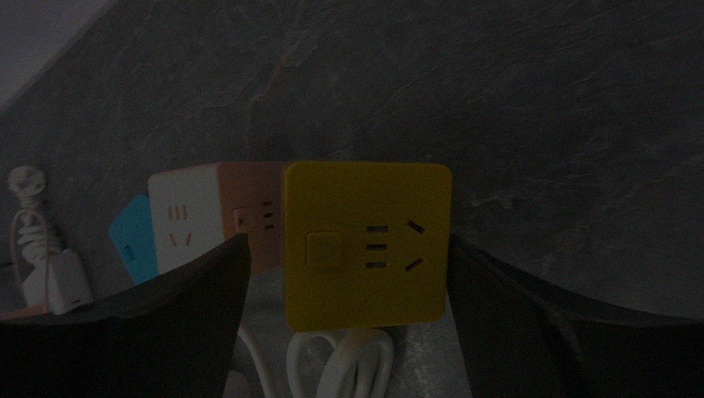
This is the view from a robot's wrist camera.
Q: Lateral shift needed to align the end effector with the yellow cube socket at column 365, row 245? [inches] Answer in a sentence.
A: Compared with the fingertips, the yellow cube socket at column 365, row 245 sits off to the side by 0.3 inches right.
